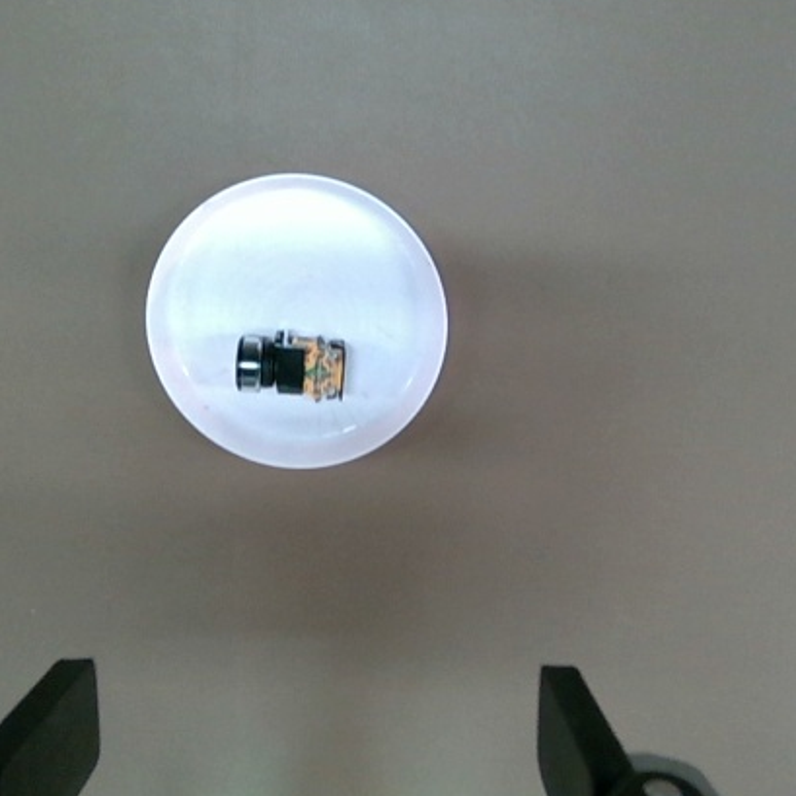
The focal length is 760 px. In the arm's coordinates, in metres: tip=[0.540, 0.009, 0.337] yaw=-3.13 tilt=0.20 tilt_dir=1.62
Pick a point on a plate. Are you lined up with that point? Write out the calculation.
Plate: pixel (289, 252)
Spot straight below the gripper: (347, 339)
Gap right in the image ~ -0.034 m
Gap up in the image ~ 0.055 m
Image right, in the arm's axes = (cos(yaw), sin(yaw)) = (cos(-3.13), sin(-3.13)) = (-1.000, -0.012)
Image up, in the arm's axes = (-sin(yaw), cos(yaw)) = (0.012, -1.000)
Move = gap right * image right + gap up * image up = -0.034 * (-1.000, -0.012) + 0.055 * (0.012, -1.000) = (0.035, -0.055) m
Goal = tip + move = (0.540, 0.009) + (0.035, -0.055) = (0.575, -0.046) m
Length of the move = sqrt(0.035**2 + (-0.055)**2) = 0.065 m
Lined up (within 0.02 m)? 0.065 >= 0.02, so no
